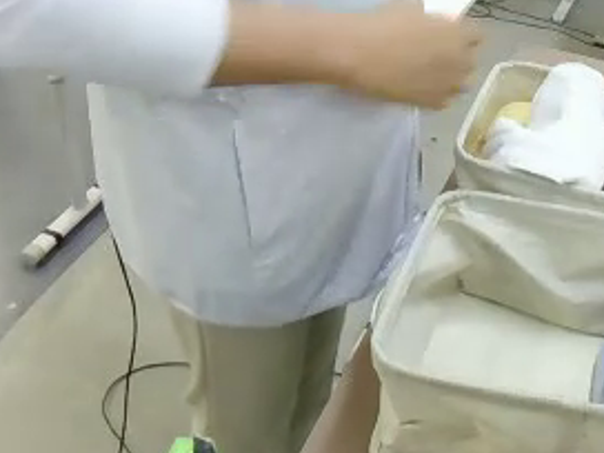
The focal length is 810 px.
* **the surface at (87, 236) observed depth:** 84.7 in.
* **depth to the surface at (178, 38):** 20.1 in.
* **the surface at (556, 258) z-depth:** 25.9 in.
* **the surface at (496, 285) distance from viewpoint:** 27.5 in.
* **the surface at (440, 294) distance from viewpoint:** 27.5 in.
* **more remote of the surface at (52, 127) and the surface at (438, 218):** The surface at (52, 127).
